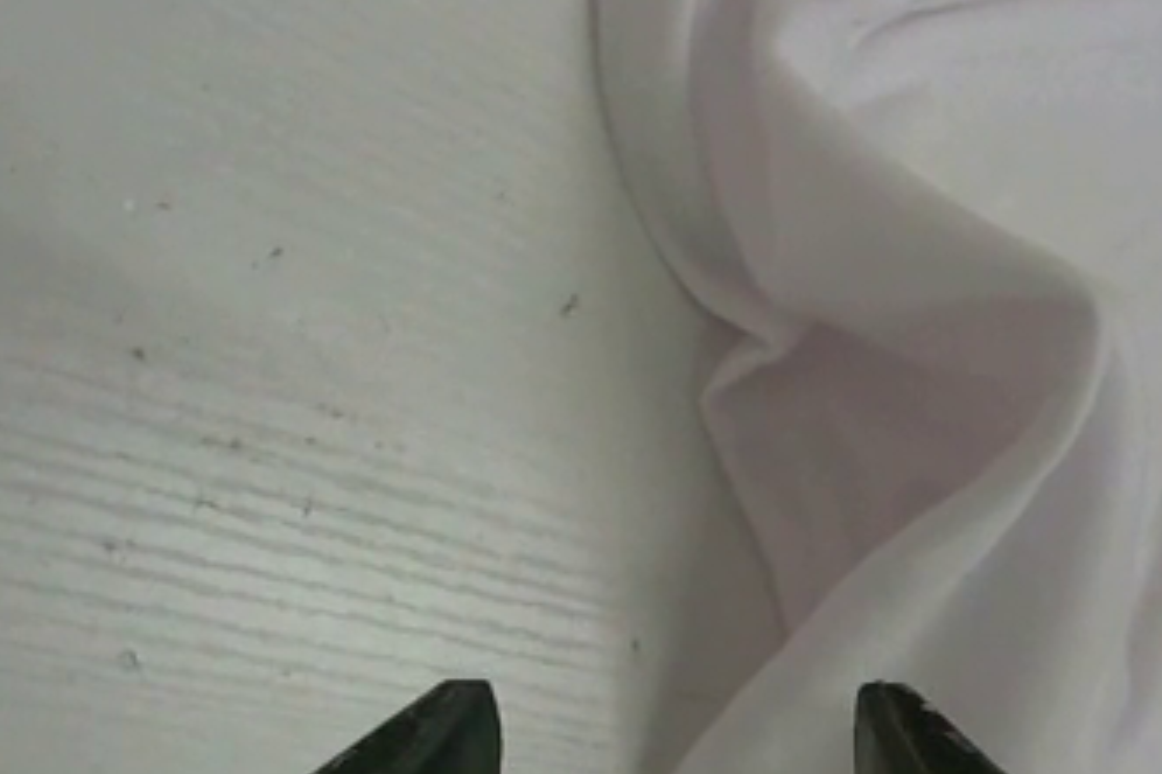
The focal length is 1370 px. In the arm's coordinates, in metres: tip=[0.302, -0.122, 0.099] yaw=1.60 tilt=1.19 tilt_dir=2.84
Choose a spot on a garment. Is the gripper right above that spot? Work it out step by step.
Garment: pixel (999, 124)
Going straight down, the gripper lands at: (336, 748)
Gap right in the picture: about 0.160 m
Gap up in the picture: about 0.157 m
Picture right, in the arm's axes = (cos(yaw), sin(yaw)) = (cos(1.60), sin(1.60)) = (-0.029, 1.000)
Picture up, in the arm's axes = (-sin(yaw), cos(yaw)) = (-1.000, -0.029)
Move = gap right * picture right + gap up * picture up = 0.160 * (-0.029, 1.000) + 0.157 * (-1.000, -0.029) = (-0.162, 0.155) m
Target = tip + move = (0.302, -0.122) + (-0.162, 0.155) = (0.140, 0.033) m
Length of the move = sqrt((-0.162)^2 + 0.155^2) = 0.224 m
Lined up (within 0.02 m)? 0.224 >= 0.02, so no
